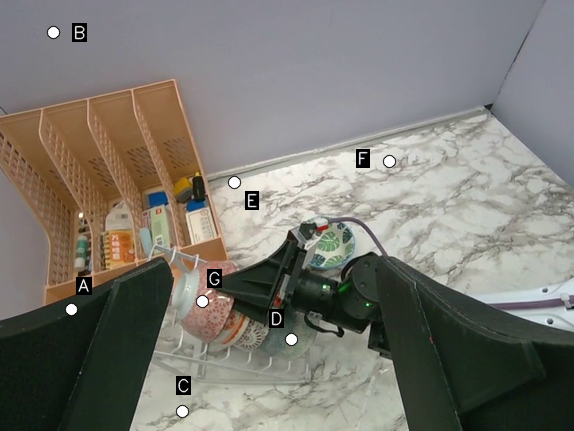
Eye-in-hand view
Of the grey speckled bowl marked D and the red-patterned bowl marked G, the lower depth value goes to the red-patterned bowl.
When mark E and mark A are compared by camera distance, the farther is mark E.
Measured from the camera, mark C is 57.8 centimetres away.
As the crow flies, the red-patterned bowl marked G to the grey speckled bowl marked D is 15.6 centimetres.
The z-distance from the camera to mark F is 90.1 centimetres.
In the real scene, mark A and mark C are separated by 58.3 centimetres, point to point.
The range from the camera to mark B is 56.6 centimetres.
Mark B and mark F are 73.9 centimetres apart.
